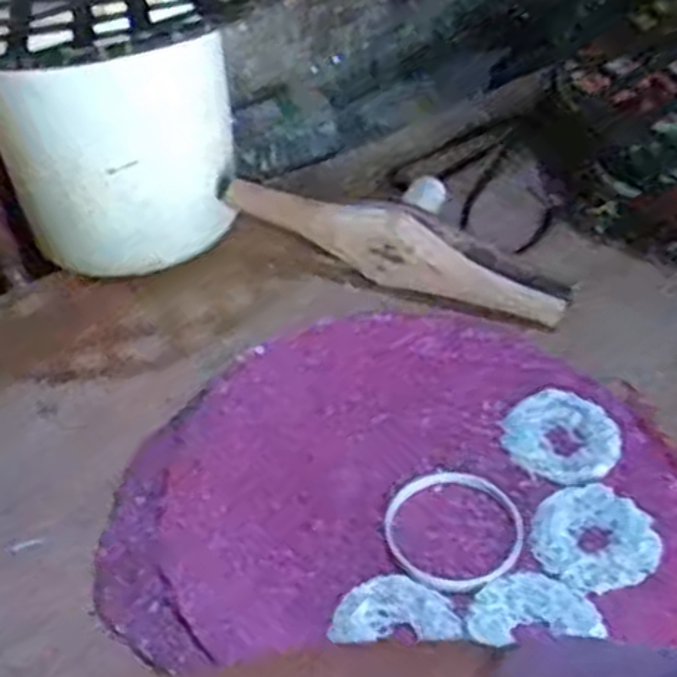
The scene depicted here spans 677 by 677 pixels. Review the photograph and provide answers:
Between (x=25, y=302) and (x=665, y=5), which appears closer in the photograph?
(x=25, y=302)

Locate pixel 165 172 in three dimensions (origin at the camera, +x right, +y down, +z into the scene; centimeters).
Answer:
(-14.3, -13.7, 86.6)

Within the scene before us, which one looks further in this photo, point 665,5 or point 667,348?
point 665,5

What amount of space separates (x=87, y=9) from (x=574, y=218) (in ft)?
1.492

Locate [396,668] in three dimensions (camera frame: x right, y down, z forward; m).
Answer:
(0.022, 0.127, 0.415)

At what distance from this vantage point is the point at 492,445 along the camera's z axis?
78.0 centimetres

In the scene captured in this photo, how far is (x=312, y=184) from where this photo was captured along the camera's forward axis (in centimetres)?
111.4

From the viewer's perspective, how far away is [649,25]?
1.211 meters

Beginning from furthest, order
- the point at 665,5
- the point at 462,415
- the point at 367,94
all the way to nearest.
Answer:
the point at 367,94 → the point at 665,5 → the point at 462,415

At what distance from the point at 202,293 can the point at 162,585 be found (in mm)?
300

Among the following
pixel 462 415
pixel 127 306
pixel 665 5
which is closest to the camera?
pixel 462 415

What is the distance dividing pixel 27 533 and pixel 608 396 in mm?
434

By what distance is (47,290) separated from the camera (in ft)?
3.063

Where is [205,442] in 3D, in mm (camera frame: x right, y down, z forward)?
(-98, 76, 779)

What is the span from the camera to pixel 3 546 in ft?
2.399

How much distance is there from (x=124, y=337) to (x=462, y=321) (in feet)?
0.915

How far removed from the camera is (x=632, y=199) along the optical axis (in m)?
0.920

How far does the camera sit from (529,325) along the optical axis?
2.844 ft

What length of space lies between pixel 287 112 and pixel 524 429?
1.719ft

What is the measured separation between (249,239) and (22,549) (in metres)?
0.343

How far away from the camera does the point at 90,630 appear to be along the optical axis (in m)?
0.686

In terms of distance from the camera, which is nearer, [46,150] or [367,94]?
[46,150]

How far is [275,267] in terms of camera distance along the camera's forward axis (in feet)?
3.069
